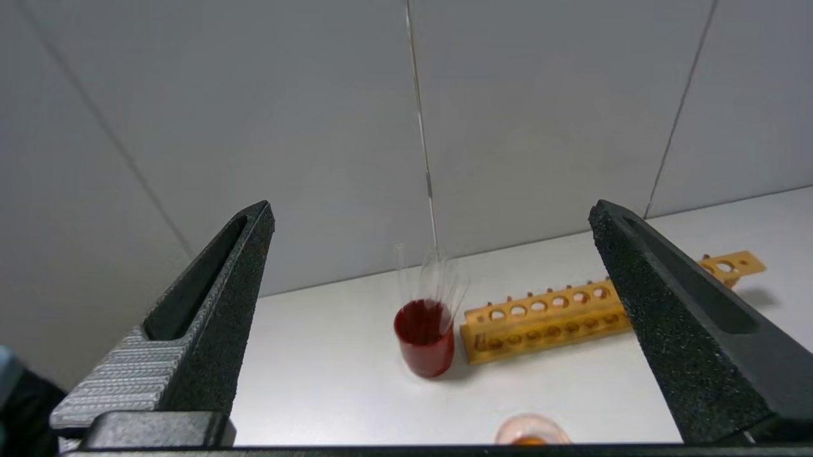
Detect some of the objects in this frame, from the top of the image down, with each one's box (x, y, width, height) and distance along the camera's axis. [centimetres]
- yellow test tube rack: [460, 251, 305, 114], 53.8 cm
- red cup: [394, 300, 60, 78], 60.1 cm

